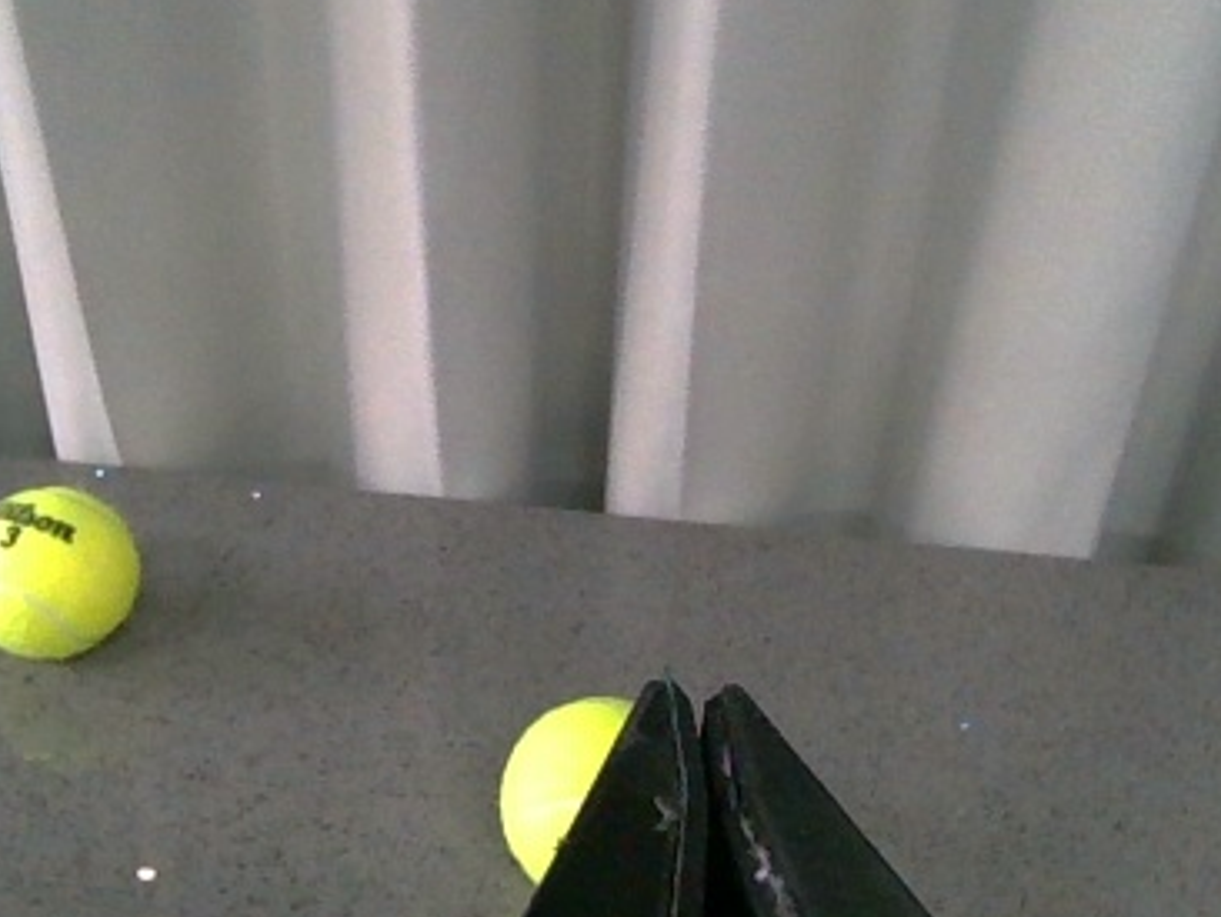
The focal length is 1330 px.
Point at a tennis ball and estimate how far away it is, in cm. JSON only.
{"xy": [48, 565], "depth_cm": 51.1}
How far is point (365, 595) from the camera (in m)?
0.59
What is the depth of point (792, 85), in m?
0.52
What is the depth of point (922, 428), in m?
0.63
